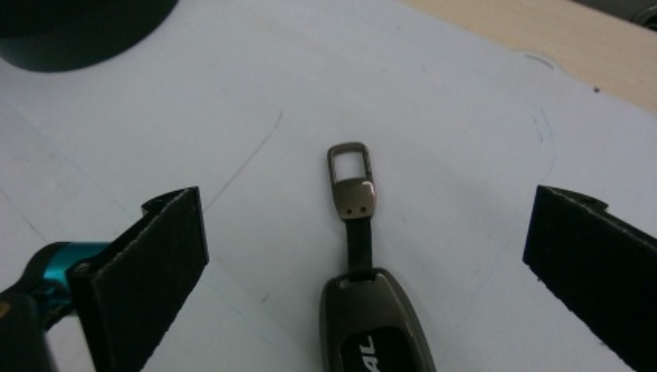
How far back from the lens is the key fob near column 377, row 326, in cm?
12.9
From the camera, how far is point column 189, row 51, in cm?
21.8
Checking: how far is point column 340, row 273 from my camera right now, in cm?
15.5
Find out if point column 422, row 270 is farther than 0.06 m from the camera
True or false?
true
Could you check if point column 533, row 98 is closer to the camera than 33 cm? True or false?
true
